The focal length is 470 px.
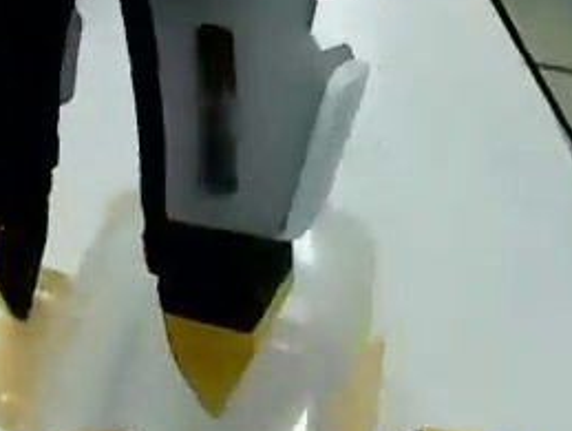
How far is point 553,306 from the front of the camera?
9.34 inches

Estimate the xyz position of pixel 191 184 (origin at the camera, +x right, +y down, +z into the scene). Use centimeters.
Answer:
(-1.6, -0.5, 7.8)

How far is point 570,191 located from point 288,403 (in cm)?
24.7

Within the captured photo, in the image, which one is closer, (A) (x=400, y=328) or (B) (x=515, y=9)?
(A) (x=400, y=328)

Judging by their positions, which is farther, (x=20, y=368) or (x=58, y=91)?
(x=20, y=368)

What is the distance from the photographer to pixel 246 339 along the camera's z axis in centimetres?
9.7

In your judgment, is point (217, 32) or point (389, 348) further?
point (389, 348)

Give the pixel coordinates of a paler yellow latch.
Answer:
[16, 345]

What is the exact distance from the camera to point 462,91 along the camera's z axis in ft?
1.189

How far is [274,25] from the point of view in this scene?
0.205 ft

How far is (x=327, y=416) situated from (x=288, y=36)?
0.185 metres

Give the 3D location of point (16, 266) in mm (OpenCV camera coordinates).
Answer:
(-77, 14, 118)

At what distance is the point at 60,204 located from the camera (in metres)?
0.285

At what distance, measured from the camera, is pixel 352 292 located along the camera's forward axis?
0.247 meters

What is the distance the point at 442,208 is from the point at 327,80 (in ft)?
0.763

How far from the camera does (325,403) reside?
20.9cm

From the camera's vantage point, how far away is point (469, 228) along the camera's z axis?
27.3 centimetres

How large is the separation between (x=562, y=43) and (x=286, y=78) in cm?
262.4
